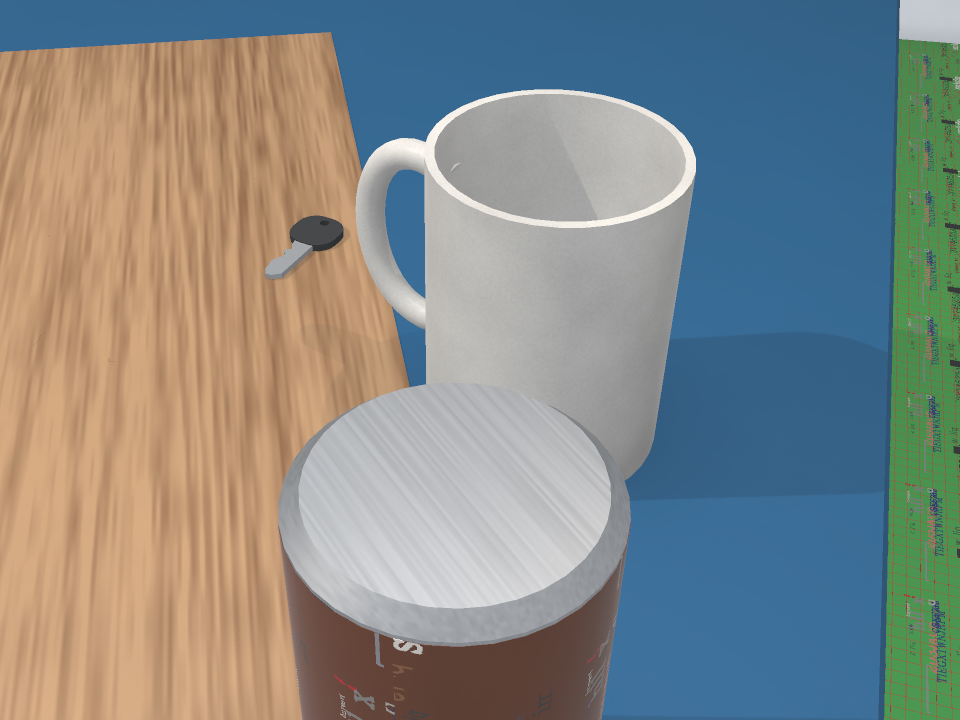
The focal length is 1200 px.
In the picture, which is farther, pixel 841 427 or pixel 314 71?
pixel 314 71

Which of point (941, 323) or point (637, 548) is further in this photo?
point (941, 323)

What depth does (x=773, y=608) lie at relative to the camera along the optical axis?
35.8 centimetres

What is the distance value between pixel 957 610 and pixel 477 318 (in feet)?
4.270

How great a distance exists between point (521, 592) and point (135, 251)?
0.333 metres

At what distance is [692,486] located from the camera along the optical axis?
1.300ft

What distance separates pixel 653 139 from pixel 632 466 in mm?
106

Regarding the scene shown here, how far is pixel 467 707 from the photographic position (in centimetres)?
21.3

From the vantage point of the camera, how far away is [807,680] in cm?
33.9

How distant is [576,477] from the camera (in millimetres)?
226

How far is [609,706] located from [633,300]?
11.3cm

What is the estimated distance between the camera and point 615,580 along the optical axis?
218 mm

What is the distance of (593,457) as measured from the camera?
230 mm

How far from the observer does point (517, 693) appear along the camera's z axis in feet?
0.702

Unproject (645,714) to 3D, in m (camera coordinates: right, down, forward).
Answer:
(0.045, 0.097, 0.329)

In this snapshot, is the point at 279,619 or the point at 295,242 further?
the point at 295,242

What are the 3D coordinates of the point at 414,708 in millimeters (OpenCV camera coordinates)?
(-12, 62, 214)

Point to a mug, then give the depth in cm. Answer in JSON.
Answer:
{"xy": [545, 278], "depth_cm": 33.2}
